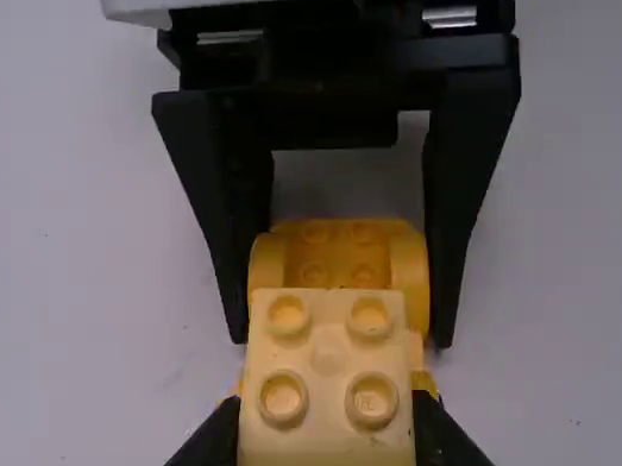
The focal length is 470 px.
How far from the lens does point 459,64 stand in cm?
11.6

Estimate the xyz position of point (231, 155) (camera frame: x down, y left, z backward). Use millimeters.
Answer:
(-23, 24, -142)

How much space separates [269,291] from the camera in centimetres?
9.8

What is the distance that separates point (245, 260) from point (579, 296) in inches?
4.58

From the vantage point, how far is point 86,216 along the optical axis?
0.202 metres

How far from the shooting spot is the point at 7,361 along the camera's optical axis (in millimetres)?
170

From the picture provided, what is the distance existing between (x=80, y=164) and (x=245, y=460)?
183 millimetres

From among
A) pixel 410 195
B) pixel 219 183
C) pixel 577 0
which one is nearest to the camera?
pixel 219 183

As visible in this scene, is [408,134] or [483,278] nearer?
[483,278]

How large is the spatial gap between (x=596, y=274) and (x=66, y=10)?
12.50 inches

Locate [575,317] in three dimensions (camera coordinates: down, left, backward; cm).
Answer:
(2.9, -9.0, -15.4)

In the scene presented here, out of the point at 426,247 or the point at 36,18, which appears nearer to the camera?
the point at 426,247

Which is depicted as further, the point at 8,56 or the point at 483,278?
the point at 8,56

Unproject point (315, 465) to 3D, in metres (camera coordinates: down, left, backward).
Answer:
(0.041, -0.001, -0.079)

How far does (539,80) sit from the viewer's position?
0.703ft

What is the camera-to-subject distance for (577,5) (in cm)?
24.0

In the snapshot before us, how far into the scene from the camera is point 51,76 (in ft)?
0.839

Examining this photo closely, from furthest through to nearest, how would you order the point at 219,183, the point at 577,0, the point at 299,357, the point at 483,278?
1. the point at 577,0
2. the point at 483,278
3. the point at 219,183
4. the point at 299,357

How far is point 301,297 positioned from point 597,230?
0.134 m

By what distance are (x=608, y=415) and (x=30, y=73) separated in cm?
30.9

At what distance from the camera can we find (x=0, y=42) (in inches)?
10.95

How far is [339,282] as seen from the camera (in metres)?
0.149

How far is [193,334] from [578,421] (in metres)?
0.131
